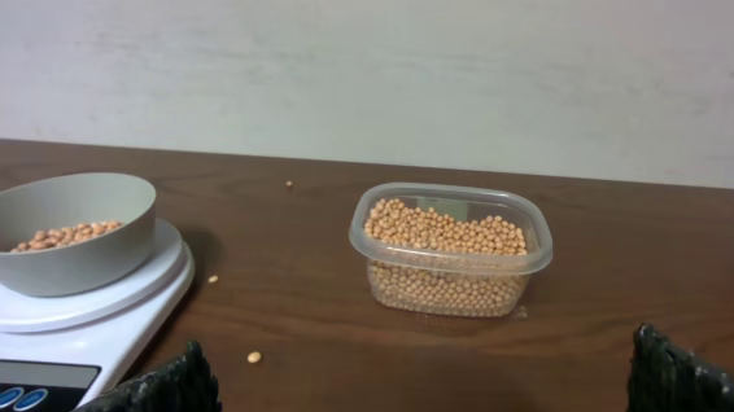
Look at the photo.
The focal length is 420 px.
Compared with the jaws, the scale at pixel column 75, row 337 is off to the left.
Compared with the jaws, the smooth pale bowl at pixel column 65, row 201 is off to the left.
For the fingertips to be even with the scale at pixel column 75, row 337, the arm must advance 15.0 cm.
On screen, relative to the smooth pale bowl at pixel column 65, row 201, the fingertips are lower.
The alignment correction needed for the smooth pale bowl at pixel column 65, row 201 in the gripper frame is 28.3 cm to the left and 4.7 cm down.
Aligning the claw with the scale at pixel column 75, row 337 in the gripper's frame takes 22.5 cm to the left and 10.9 cm down.
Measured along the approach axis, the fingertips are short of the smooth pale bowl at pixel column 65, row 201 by 24.4 cm.
